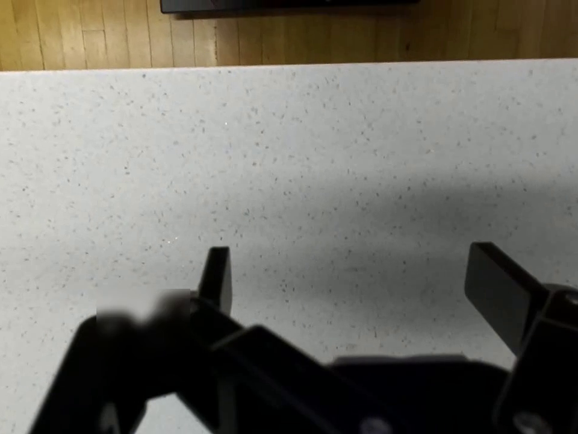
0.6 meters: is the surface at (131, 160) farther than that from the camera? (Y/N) N
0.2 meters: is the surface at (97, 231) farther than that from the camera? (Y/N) Y
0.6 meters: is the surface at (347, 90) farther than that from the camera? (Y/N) N
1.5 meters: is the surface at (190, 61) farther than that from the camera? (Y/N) N
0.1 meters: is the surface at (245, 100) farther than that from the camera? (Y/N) Y
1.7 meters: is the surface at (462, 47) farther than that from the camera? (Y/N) N
